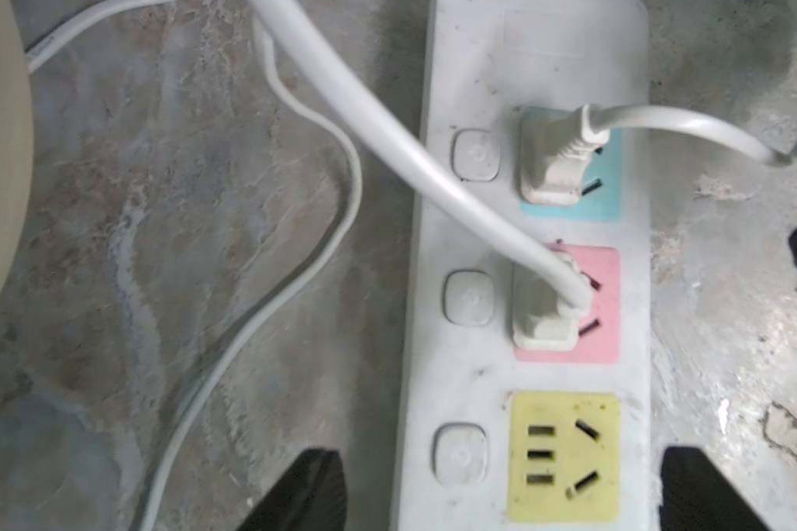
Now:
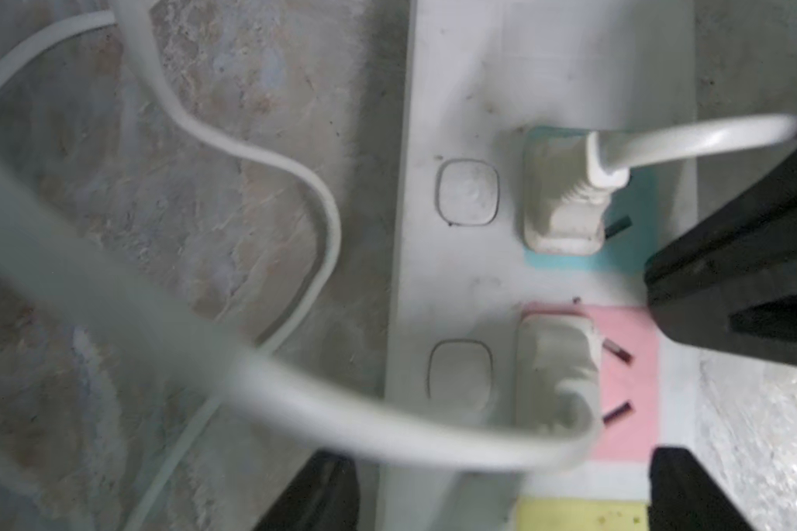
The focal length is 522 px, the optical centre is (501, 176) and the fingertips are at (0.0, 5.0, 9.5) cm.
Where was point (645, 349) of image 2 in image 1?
[610, 280]
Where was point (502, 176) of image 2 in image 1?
[503, 143]
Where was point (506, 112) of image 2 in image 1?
[506, 94]
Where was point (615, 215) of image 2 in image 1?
[590, 177]
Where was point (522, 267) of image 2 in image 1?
[518, 214]
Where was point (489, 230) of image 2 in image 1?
[493, 185]
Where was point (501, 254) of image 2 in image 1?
[502, 204]
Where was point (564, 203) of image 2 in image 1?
[558, 159]
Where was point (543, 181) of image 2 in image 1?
[539, 144]
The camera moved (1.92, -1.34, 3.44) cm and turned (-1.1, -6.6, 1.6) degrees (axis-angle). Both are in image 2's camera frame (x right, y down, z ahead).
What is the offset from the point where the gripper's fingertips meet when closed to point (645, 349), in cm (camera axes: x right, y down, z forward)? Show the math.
Same point in image 1: (610, 280)
Lens distortion: small
Without the rotation = (610, 280) rotated by (1.1, 6.6, -1.6) degrees = (677, 269)
Shift in y = 269 − 349 = -80 px
Pixels from centre = 269 − 176 = 93 px
Depth = (focal length × move down − pixels from centre × move ahead) / shift = (522 × (-1.34) − 93 × 3.44) / (-80) = (-699.48 − 319.92) / (-80) = -1019.4 / (-80) = 12.7 cm
Right of the camera ≈ 3.5 cm
Down from the camera ≈ 4.0 cm
From the fingertips = (right, down, depth) − fingertips = (3.5, 4.0, 12.7) − (0.0, 5.0, 9.5) = (3.5, -1.0, 3.2) cm
Between the fingers? no
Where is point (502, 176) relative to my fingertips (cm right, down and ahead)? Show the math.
Same point in image 1: (503, 143)
Lens distortion: small
Without the rotation = (503, 143) rotated by (1.1, 6.6, -1.6) degrees = (562, 132)
Shift in x = 562 − 502 = 60 px
Pixels from centre = 562 − 501 = 61 px
Depth = (focal length × move right − pixels from centre × move ahead) / shift = (522 × 1.92 − 61 × 3.44) / 60 = (1002.24 − 209.84) / 60 = 792.4 / 60 = 13.2 cm
Right of the camera = (x − centre x) × depth / focal length = (502 − 501) × 13.2 / 522 = 0.0 cm
Down from the camera = (y − centre y) × depth / focal length = (176 − 176) × 13.2 / 522 = 0.0 cm
From the fingertips = (right, down, depth) − fingertips = (0.0, 0.0, 13.2) − (0.0, 5.0, 9.5) = (0.0, -5.0, 3.7) cm
Between the fingers? no
